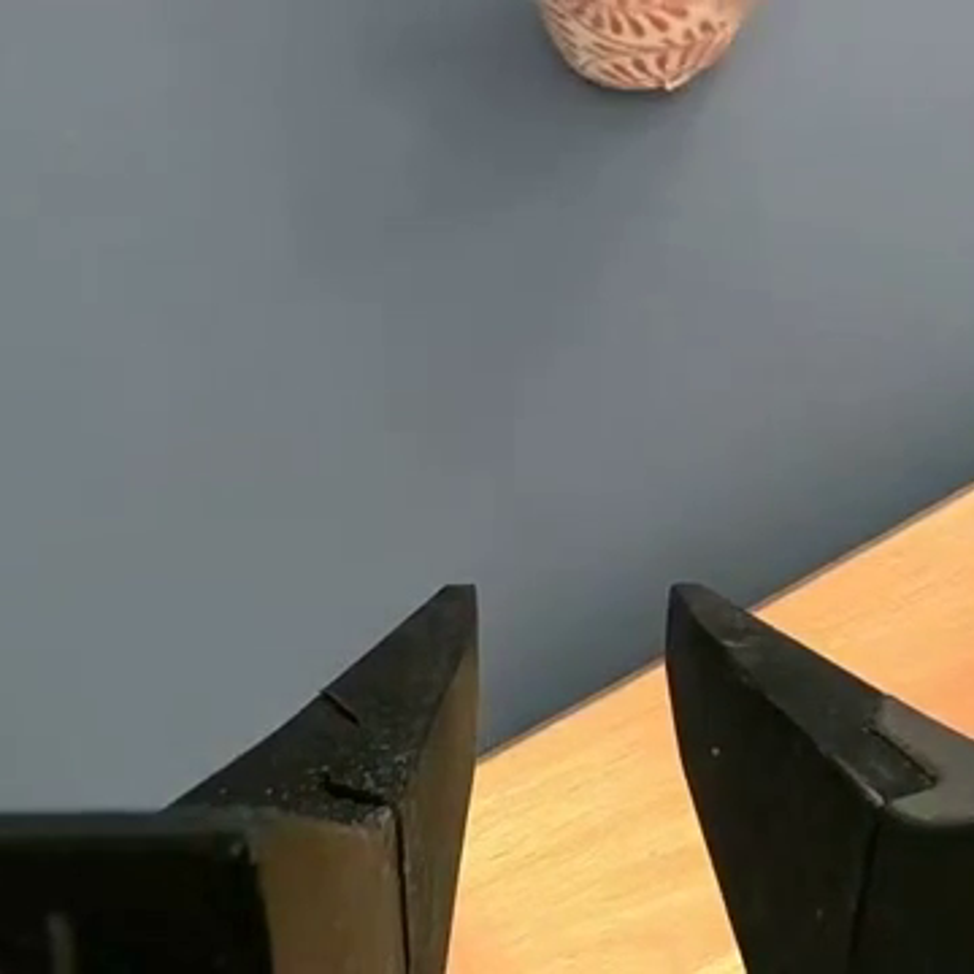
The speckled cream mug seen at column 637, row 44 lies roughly nine inches from the fingertips.
